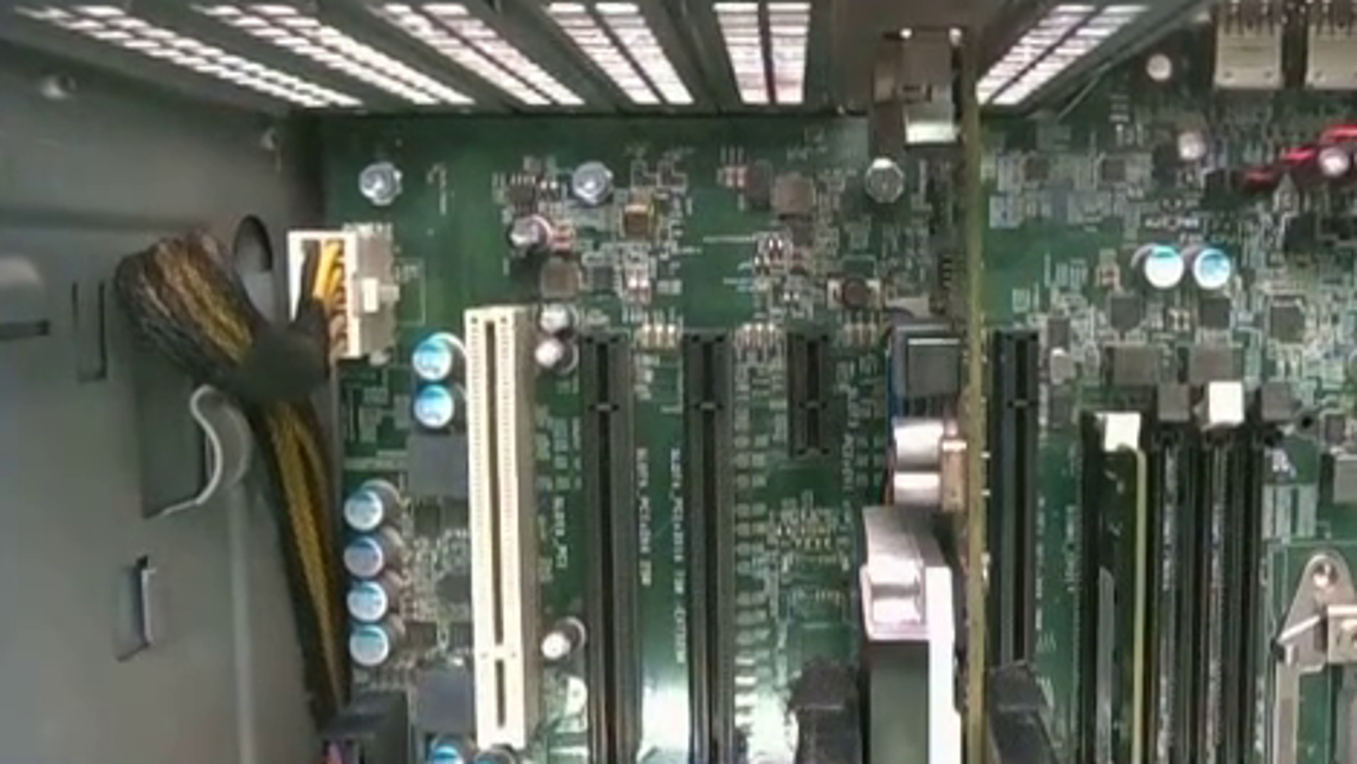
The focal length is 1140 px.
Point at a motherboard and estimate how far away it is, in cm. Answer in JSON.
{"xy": [1323, 423], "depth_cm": 23.8}
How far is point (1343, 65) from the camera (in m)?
0.217
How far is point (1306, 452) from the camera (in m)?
0.238
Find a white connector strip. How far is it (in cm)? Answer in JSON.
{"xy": [499, 331], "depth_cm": 21.5}
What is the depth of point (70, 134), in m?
0.157
